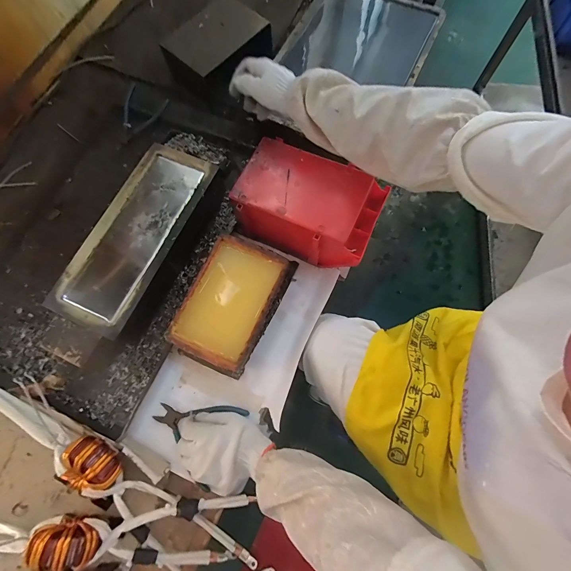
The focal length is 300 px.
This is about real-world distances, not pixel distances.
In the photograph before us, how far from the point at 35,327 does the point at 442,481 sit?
716mm

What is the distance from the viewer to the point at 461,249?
4.812 feet

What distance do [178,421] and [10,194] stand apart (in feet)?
2.01

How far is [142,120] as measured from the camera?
671 mm

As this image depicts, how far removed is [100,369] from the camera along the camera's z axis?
524 mm

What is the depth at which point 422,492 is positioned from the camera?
43.4 cm

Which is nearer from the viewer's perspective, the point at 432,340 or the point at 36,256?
the point at 432,340

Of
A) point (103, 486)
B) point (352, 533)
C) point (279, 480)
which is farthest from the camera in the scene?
point (103, 486)

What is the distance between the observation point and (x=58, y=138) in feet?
2.30

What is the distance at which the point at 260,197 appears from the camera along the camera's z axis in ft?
1.59

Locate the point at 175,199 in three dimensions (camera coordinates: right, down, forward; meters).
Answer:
(-0.193, -0.151, 0.527)

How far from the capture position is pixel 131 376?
1.702ft

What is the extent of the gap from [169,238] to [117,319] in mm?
151

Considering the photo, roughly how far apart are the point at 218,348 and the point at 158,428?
170 mm

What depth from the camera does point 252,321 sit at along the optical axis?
478 mm

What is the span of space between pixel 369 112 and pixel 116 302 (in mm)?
461

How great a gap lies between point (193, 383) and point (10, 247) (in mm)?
471

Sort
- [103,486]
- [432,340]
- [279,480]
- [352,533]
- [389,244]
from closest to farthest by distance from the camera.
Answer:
[352,533] → [279,480] → [103,486] → [432,340] → [389,244]

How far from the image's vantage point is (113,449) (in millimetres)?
465

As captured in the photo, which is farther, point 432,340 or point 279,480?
point 432,340

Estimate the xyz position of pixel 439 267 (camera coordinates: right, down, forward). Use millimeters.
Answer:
(726, -87, 1423)

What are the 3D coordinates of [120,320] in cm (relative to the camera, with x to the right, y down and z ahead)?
(-25.4, 5.4, 46.4)
